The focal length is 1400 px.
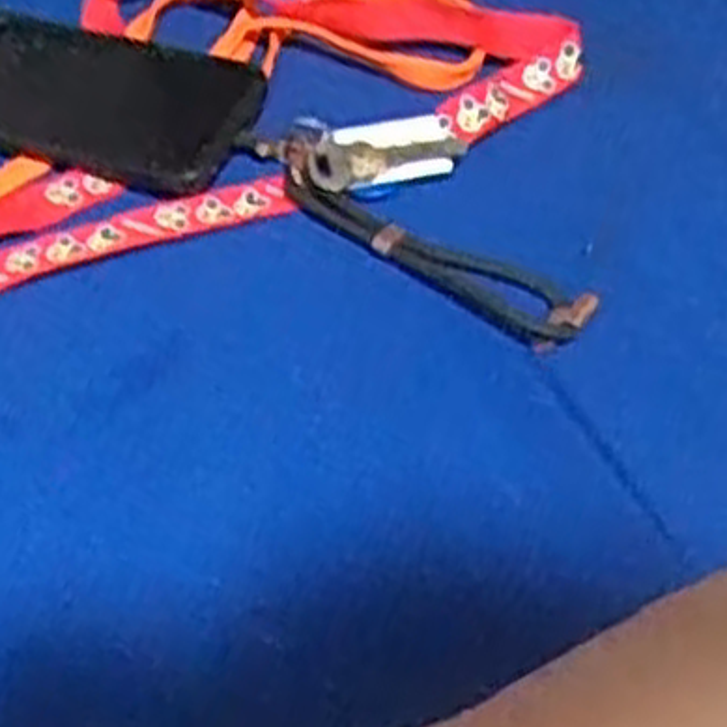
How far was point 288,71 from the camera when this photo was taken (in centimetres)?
62.1

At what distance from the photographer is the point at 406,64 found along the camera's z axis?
62.9 centimetres

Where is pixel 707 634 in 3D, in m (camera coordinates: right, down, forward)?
(0.087, 0.068, 0.355)

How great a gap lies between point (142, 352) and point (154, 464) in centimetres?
4.9

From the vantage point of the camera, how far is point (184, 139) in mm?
587

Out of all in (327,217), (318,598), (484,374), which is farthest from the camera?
(327,217)

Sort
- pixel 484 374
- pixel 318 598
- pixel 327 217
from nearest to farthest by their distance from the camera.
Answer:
pixel 318 598
pixel 484 374
pixel 327 217

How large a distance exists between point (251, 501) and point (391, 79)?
0.760ft

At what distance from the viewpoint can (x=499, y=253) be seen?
55.1cm

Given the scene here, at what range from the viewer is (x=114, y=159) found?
1.915ft

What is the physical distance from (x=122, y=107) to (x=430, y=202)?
0.138m

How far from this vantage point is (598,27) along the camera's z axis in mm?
654

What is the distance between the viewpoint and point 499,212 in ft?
1.850

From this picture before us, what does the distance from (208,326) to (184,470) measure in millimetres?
62

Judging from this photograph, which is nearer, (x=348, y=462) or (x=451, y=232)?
(x=348, y=462)

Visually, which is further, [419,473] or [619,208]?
[619,208]

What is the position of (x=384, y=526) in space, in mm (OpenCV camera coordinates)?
(7, 55, 476)

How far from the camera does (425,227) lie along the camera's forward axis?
55.6 centimetres

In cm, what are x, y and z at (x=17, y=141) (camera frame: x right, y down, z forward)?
(-14.4, -9.3, 58.7)

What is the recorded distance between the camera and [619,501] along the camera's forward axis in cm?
48.4

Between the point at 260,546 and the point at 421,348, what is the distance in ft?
0.330

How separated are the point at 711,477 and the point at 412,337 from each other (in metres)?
0.120

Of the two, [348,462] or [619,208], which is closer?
[348,462]
